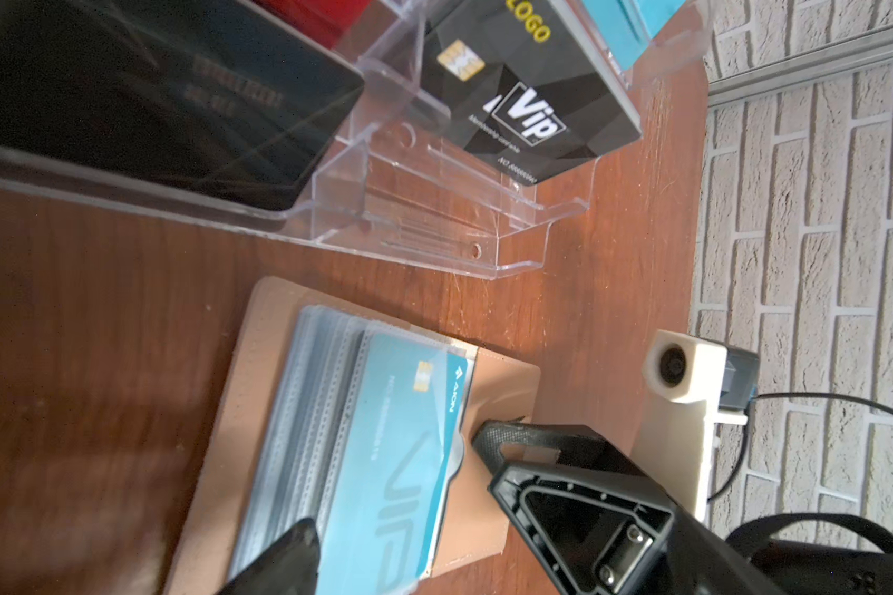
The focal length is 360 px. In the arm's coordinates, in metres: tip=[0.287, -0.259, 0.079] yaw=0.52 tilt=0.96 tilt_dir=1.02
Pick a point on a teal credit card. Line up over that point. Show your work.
Teal credit card: at (408, 398)
Spot straight below the gripper: (374, 474)
Gap right in the picture ≈ 0.014 m
Gap up in the picture ≈ 0.023 m
Picture right, in the arm's axes = (cos(yaw), sin(yaw)) = (cos(0.52), sin(0.52)) = (0.868, 0.497)
Picture up, in the arm's axes = (-sin(yaw), cos(yaw)) = (-0.497, 0.868)
Move = gap right * picture right + gap up * picture up = 0.014 * (0.868, 0.497) + 0.023 * (-0.497, 0.868) = (0.001, 0.027) m
New position = tip + move = (0.287, -0.259) + (0.001, 0.027) = (0.288, -0.232) m
Length of the move = sqrt(0.001^2 + 0.027^2) = 0.027 m
Already lined up (within 0.02 m)? 0.027 >= 0.02, so no
